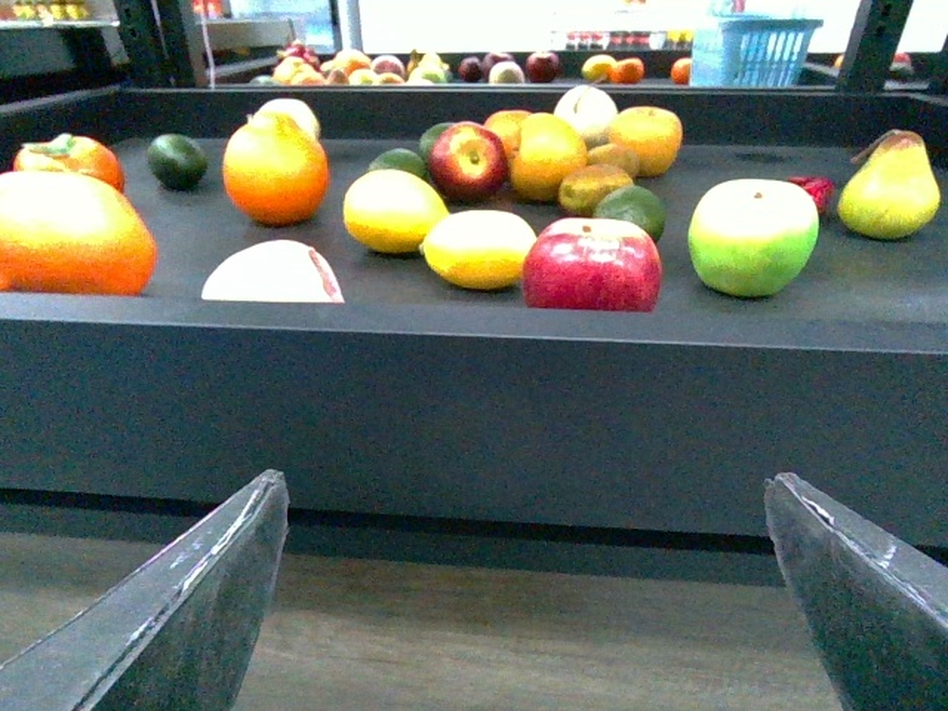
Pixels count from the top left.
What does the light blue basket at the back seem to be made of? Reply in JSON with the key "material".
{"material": "plastic"}
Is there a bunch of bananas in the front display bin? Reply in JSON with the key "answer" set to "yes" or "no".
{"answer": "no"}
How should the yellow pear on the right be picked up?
Grip its wide body gently to avoid bruising.
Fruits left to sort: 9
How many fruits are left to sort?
9 fruits
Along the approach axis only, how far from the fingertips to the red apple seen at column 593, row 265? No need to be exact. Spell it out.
twenty-two centimetres
